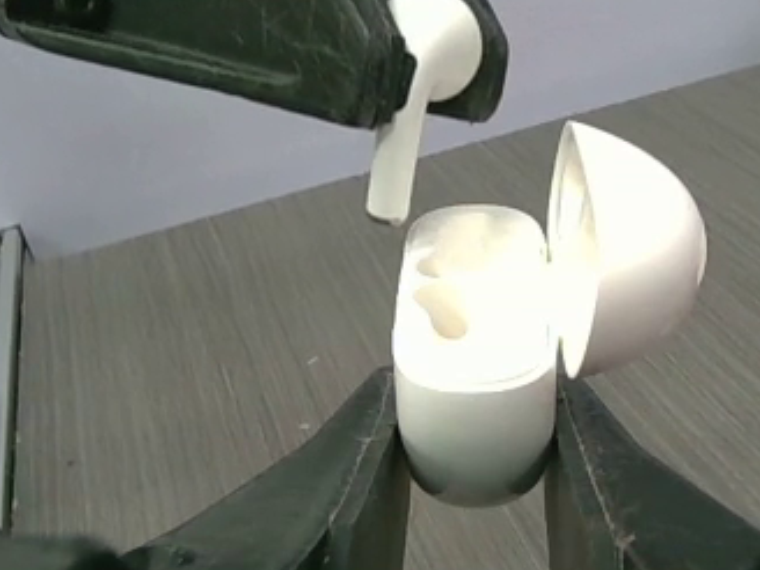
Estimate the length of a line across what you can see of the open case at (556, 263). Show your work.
Real size ≈ 4.7 cm
Opposite edges: (400, 434), (652, 159)
Apparent size = √((652 − 400)² + (434 − 159)²) = 373 px
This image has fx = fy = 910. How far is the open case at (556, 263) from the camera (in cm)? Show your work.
Depth = focal length × real size / apparent size = 910 × 4.7 / 373 = 11.5 cm
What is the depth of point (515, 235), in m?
0.128
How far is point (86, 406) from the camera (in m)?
0.522
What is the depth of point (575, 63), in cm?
82.6
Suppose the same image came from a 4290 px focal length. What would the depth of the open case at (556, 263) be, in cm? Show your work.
Depth = focal length × real size / apparent size = 4290 × 4.7 / 373 = 54.1 cm
